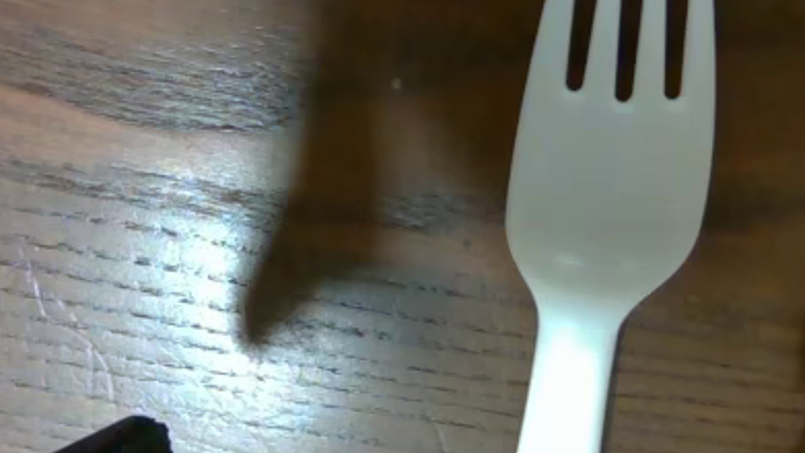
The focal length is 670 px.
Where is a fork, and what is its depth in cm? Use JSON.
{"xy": [612, 155], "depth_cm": 8.5}
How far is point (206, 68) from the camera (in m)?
0.095
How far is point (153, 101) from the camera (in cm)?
9.7
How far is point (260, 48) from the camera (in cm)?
9.3
